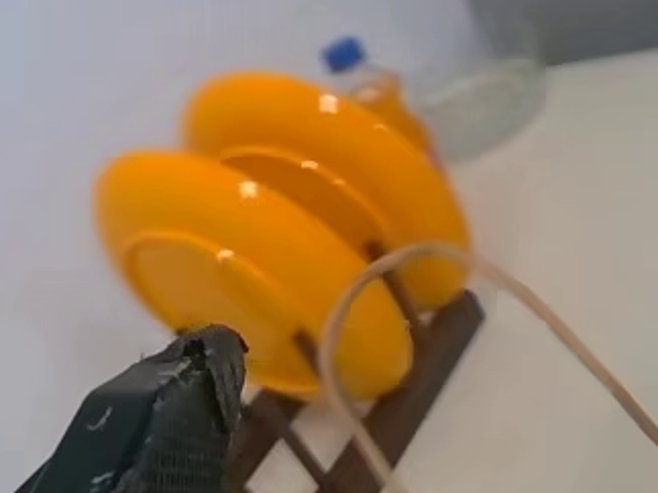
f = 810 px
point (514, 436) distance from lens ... 39.7 centimetres.
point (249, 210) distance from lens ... 35.6 centimetres.
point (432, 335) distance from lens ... 46.7 centimetres.
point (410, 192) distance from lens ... 40.6 centimetres.
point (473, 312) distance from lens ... 48.3 centimetres.
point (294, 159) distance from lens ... 41.3 centimetres.
